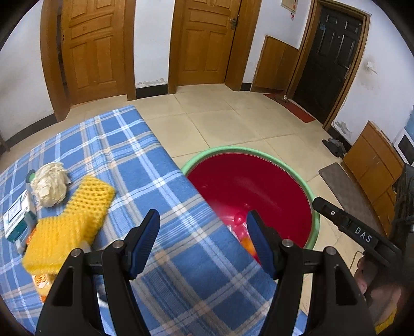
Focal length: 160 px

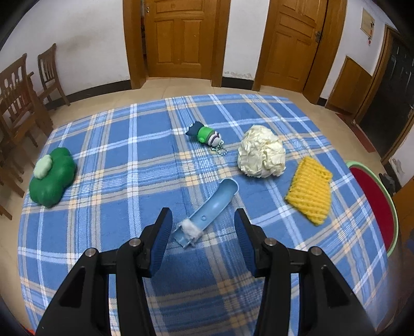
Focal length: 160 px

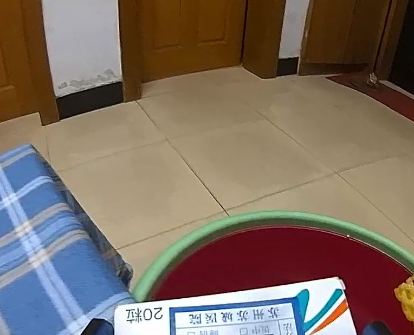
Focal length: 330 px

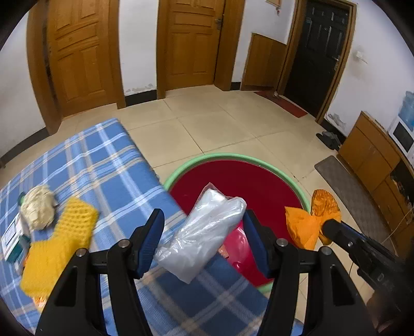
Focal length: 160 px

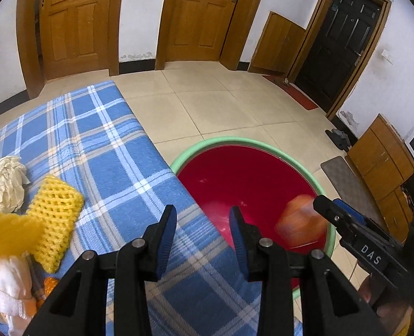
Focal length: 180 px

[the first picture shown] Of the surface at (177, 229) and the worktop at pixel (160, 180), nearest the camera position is the surface at (177, 229).
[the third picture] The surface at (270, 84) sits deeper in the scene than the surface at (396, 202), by 896mm.
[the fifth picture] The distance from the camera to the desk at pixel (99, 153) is 169mm.
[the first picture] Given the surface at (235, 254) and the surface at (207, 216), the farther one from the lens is the surface at (207, 216).
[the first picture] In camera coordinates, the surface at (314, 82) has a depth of 1710mm.
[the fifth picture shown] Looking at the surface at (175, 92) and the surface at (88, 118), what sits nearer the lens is the surface at (88, 118).
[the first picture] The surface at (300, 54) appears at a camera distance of 1597mm.
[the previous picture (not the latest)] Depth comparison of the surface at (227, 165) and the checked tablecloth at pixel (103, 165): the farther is the surface at (227, 165).
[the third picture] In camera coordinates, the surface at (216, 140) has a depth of 1408mm.
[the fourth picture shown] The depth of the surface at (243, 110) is 1586mm.
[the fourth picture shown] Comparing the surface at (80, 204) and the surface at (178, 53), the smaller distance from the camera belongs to the surface at (80, 204).
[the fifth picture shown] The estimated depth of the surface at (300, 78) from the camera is 2109mm.
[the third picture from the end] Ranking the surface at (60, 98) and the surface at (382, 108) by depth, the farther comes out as the surface at (382, 108).
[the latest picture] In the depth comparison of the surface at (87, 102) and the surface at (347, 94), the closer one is the surface at (87, 102).
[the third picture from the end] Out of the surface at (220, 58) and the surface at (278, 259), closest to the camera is the surface at (278, 259).
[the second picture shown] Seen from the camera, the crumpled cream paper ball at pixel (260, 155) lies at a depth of 150mm.
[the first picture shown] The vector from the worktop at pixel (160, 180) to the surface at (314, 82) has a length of 2677mm.
